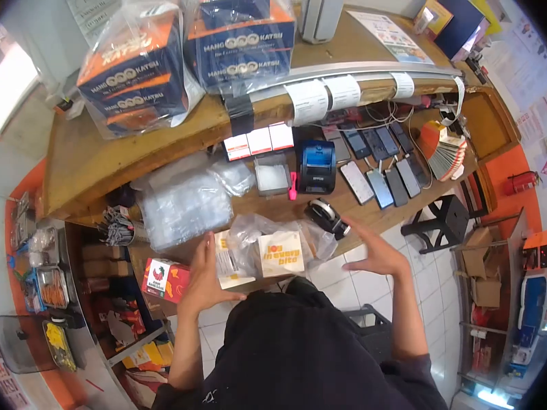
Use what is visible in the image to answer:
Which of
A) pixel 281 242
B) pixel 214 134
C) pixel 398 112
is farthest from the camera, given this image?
pixel 398 112

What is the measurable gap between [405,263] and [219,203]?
599mm

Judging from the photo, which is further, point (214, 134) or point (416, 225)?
point (416, 225)

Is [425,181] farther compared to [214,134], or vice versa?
[425,181]

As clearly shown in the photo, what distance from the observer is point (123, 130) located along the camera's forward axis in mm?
317

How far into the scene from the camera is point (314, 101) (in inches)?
14.81

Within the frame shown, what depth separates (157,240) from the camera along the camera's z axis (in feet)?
2.173

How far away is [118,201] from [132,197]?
0.237 ft

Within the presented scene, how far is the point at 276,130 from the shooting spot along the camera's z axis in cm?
68.0

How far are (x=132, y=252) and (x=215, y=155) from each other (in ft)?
1.584

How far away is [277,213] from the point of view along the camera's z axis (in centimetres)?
71.9

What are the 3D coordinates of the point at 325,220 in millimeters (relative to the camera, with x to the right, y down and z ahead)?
(165, 48, 651)

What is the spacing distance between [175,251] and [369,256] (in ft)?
2.038

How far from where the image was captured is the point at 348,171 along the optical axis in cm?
75.7

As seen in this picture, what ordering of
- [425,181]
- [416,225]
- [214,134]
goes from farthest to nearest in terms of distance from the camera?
1. [416,225]
2. [425,181]
3. [214,134]

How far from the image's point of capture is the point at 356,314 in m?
1.192

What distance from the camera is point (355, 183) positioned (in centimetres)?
75.0

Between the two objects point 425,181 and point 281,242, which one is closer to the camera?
point 281,242

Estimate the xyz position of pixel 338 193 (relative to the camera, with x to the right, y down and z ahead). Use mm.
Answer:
(234, -41, 733)

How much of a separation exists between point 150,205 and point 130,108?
485 millimetres

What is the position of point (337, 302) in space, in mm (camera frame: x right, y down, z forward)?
(488, 728, 1398)

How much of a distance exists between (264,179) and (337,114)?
41.6 centimetres

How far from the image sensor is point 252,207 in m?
0.729
